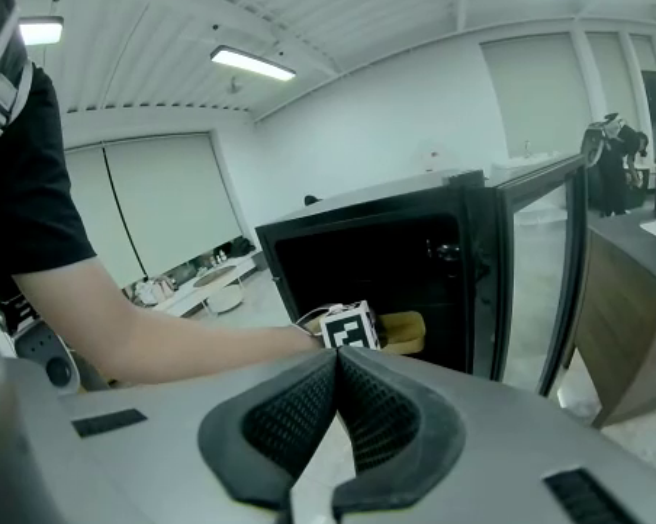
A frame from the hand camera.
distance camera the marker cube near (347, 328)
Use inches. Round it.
It's roughly 11 in from the lens.

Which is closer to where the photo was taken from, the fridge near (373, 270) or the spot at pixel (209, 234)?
The fridge near (373, 270) is nearer.

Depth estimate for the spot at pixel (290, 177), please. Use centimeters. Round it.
Approximately 418 cm.

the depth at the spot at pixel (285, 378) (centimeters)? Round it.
The spot at pixel (285, 378) sits about 8 cm away.

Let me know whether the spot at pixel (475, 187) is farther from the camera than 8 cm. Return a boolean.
True

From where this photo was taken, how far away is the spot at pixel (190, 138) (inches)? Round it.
I'd say 121 in.

